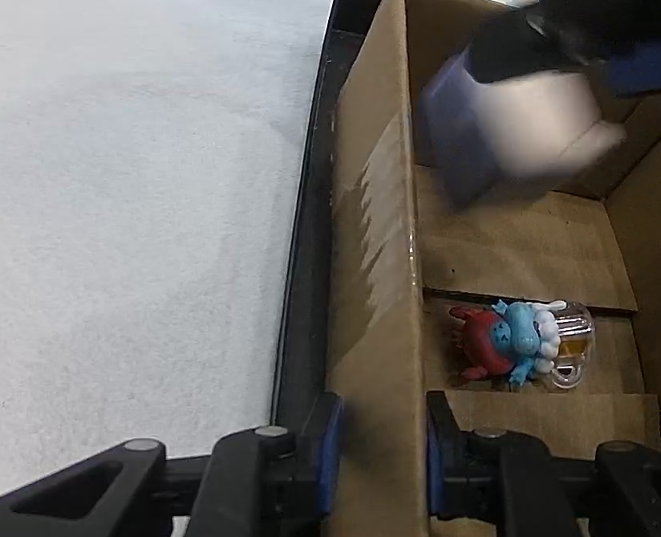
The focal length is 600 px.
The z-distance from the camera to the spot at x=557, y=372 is 8.7 in.
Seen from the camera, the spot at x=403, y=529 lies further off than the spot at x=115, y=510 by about 1.4 in.
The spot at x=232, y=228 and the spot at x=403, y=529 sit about 6.3 in from each other.
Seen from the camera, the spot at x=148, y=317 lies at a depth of 8.5 in.
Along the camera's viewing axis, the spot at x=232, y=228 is 9.6 in out.
